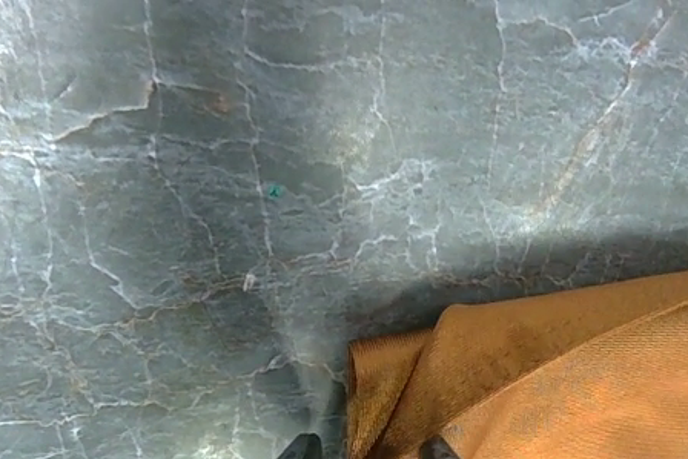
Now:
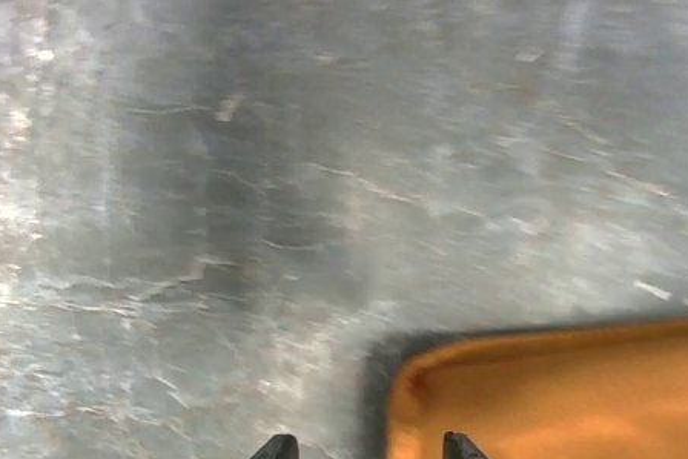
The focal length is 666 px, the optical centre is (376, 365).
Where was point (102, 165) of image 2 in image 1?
out of view
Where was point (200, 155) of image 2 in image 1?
out of view
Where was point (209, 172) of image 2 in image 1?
out of view
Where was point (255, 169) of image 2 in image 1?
out of view
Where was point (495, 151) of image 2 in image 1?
out of view
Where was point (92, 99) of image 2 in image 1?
out of view
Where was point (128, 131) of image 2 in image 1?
out of view
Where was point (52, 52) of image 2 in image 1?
out of view
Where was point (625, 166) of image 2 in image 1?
out of view
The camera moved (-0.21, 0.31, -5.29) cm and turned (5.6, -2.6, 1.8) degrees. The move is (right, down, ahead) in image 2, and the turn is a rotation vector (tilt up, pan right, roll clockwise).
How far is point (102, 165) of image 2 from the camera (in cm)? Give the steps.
In image 1: out of view, so can't triangulate
Estimated depth ≈ 14.4 cm
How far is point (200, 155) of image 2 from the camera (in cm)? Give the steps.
In image 1: out of view, so can't triangulate
Estimated depth ≈ 14.8 cm
